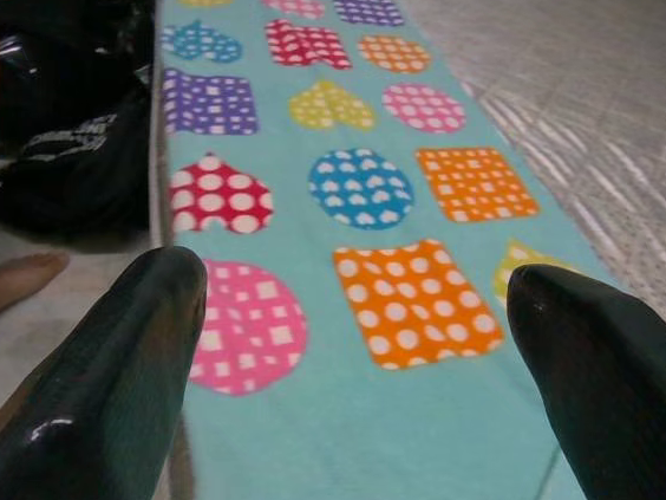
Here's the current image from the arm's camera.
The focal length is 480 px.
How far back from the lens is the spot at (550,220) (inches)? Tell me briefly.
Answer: In this image, the depth of the spot at (550,220) is roughly 23.6 inches.
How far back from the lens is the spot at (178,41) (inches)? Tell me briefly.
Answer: In this image, the depth of the spot at (178,41) is roughly 28.1 inches.
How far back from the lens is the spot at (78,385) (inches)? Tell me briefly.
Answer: In this image, the depth of the spot at (78,385) is roughly 2.3 inches.
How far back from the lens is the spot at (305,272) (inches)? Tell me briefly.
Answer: In this image, the depth of the spot at (305,272) is roughly 18.7 inches.
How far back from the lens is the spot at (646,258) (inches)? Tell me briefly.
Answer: In this image, the depth of the spot at (646,258) is roughly 23.1 inches.
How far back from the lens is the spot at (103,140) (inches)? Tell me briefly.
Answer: In this image, the depth of the spot at (103,140) is roughly 32.0 inches.
